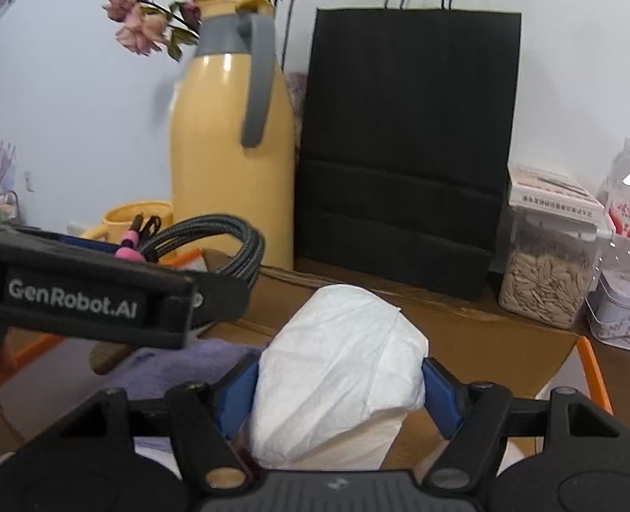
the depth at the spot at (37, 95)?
100.9 centimeters
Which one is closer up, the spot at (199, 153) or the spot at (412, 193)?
the spot at (199, 153)
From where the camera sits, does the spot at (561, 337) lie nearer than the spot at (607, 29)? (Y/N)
Y
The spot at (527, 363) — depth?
24.4 centimeters
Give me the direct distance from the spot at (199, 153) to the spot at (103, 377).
22.8 centimeters
